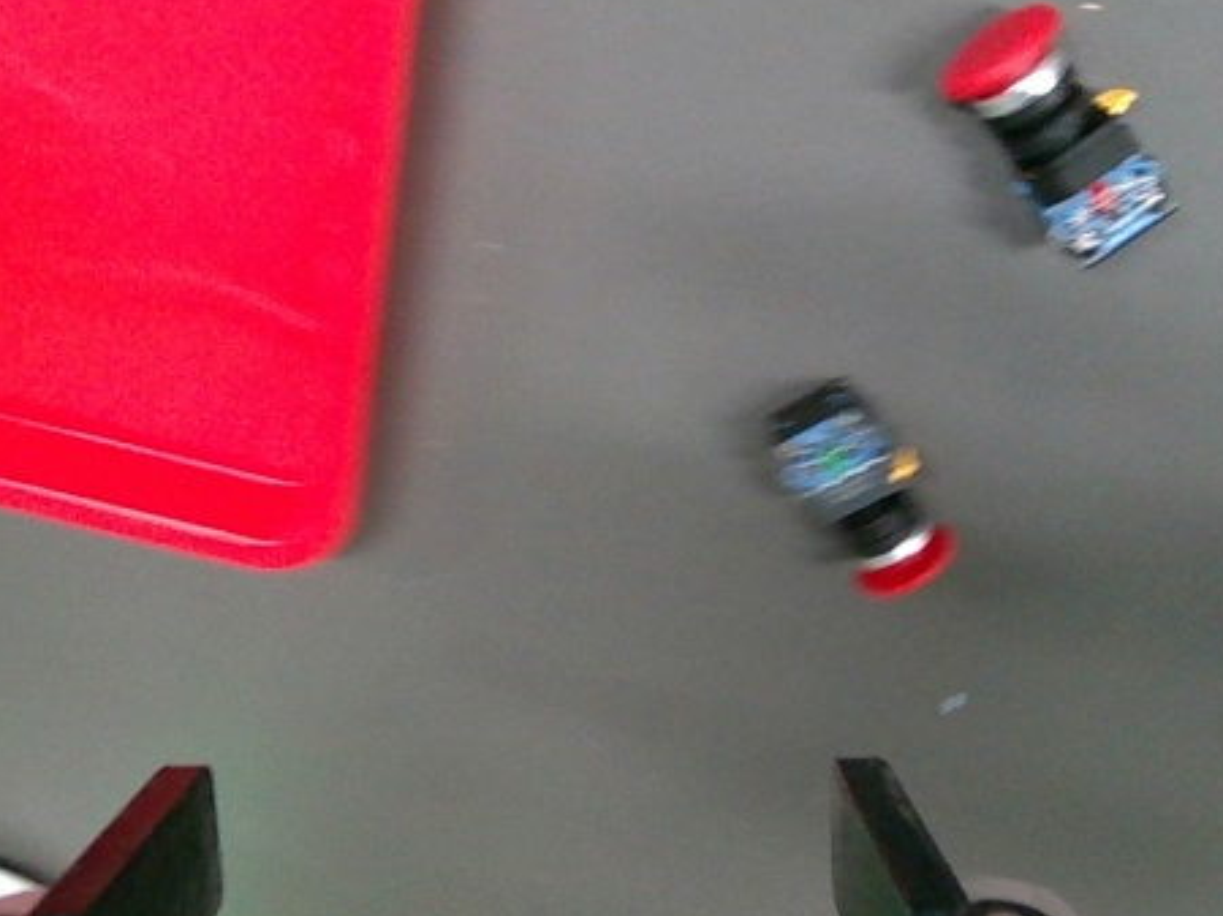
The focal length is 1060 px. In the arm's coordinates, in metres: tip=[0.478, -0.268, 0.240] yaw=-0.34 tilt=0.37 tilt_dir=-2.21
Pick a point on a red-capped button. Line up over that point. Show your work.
Red-capped button: pixel (1012, 42)
Spot straight below the gripper: (639, 315)
Offset right in the image ≈ 0.113 m
Offset up in the image ≈ 0.096 m
Image right, in the arm's axes = (cos(yaw), sin(yaw)) = (cos(-0.34), sin(-0.34)) = (0.943, -0.333)
Image up, in the arm's axes = (-sin(yaw), cos(yaw)) = (0.333, 0.943)
Move = offset right × image right + offset up × image up = 0.113 × (0.943, -0.333) + 0.096 × (0.333, 0.943) = (0.139, 0.053) m
Goal = tip + move = (0.478, -0.268) + (0.139, 0.053) = (0.617, -0.215) m
Distance to move = √(0.139² + 0.053²) = 0.149 m
Already lined up (within 0.02 m)? 0.149 ≥ 0.02, so no
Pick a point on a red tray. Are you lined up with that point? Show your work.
Red tray: pixel (63, 28)
Spot straight below the gripper: (639, 315)
Offset right in the image ≈ -0.198 m
Offset up in the image ≈ 0.103 m
Image right, in the arm's axes = (cos(yaw), sin(yaw)) = (cos(-0.34), sin(-0.34)) = (0.943, -0.333)
Image up, in the arm's axes = (-sin(yaw), cos(yaw)) = (0.333, 0.943)
Move = offset right × image right + offset up × image up = -0.198 × (0.943, -0.333) + 0.103 × (0.333, 0.943) = (-0.152, 0.163) m
Goal = tip + move = (0.478, -0.268) + (-0.152, 0.163) = (0.326, -0.105) m
Distance to move = √((-0.152)² + 0.163²) = 0.223 m
Lined up (within 0.02 m)? 0.223 ≥ 0.02, so no
